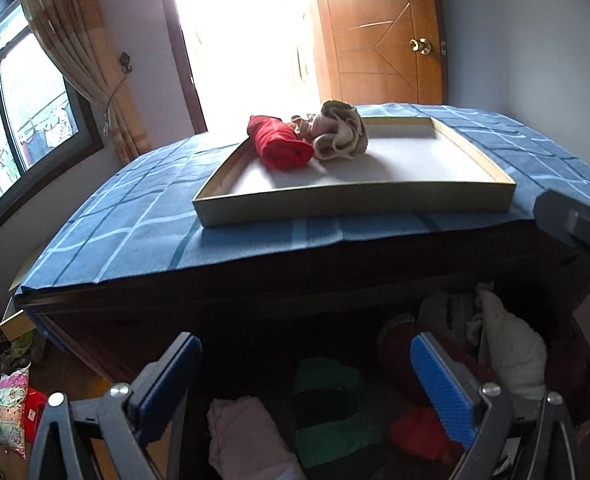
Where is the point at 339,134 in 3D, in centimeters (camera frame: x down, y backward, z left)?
(-12.2, -28.1, -5.1)

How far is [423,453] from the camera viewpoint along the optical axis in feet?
0.463

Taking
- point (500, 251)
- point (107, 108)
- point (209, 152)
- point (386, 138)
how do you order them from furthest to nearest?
point (107, 108), point (209, 152), point (386, 138), point (500, 251)

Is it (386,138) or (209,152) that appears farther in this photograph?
(209,152)

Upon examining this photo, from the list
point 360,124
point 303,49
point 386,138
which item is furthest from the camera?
point 303,49

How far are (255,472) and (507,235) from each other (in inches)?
11.90

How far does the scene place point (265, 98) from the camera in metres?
2.429

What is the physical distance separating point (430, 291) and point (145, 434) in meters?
0.324

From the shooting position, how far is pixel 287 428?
0.207m

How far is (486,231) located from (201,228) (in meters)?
0.257

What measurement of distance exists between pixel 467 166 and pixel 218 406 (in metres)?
0.389

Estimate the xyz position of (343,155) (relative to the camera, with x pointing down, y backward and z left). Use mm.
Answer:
(-106, -309, -60)

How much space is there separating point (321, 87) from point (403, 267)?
5.054ft

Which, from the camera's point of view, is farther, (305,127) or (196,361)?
(305,127)

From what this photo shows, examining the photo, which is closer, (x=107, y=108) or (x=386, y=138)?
(x=386, y=138)

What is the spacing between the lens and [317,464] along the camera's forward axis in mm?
163

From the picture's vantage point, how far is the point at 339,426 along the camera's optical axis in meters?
0.181

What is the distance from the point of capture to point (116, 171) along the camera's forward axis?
109.2 centimetres

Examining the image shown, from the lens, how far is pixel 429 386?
3.19 inches

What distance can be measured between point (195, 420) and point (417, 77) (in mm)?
1127

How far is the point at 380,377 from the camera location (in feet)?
0.771

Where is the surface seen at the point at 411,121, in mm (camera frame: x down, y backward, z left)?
(-206, -381, -194)

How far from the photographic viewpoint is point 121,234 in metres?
0.276
